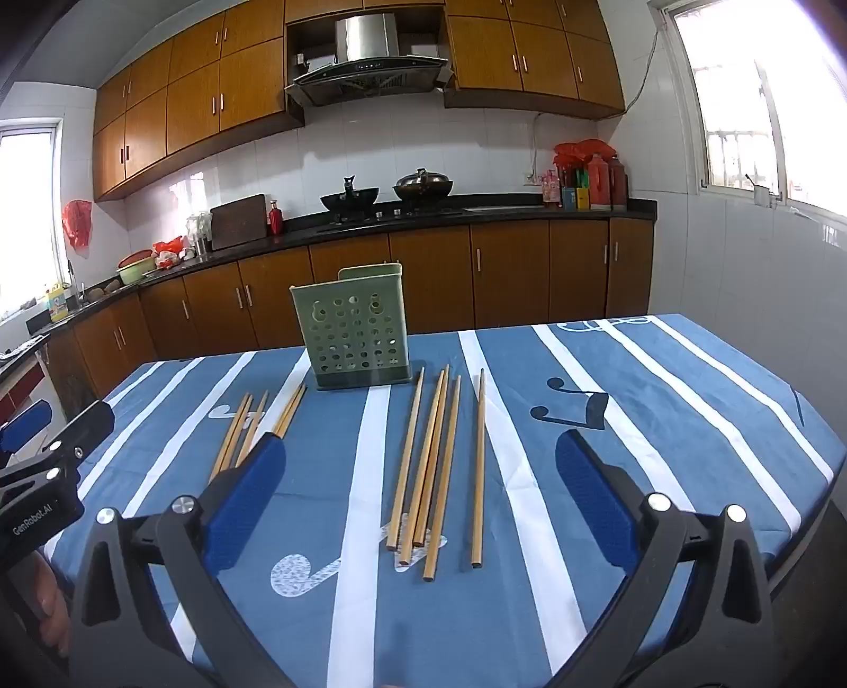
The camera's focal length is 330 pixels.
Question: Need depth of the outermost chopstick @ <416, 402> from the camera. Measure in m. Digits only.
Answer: 0.362

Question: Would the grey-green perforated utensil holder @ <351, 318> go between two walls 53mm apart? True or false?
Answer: false

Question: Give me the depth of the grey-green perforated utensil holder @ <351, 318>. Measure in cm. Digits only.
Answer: 37.1

